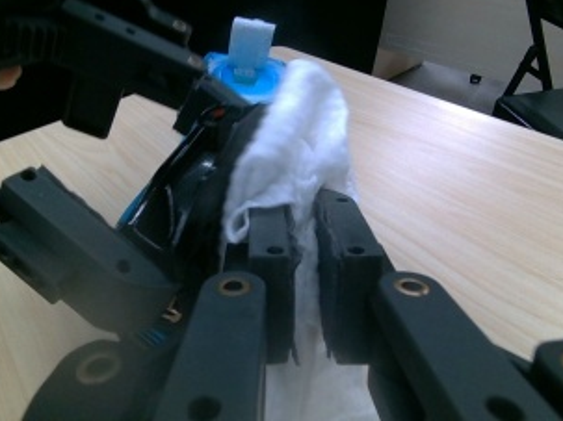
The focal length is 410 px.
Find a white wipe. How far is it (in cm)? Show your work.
Location: (248, 49)
Edges: (239, 82), (255, 19)
Size in pixels = √((255 - 239)² + (82 - 19)²) = 65 px
Actual size ≈ 5.8 cm
Depth = focal length × actual size / size in pixels = 410 × 5.8 / 65 = 36.6 cm
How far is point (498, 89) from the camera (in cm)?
179.2
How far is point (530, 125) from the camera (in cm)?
88.3
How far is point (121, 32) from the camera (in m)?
0.131
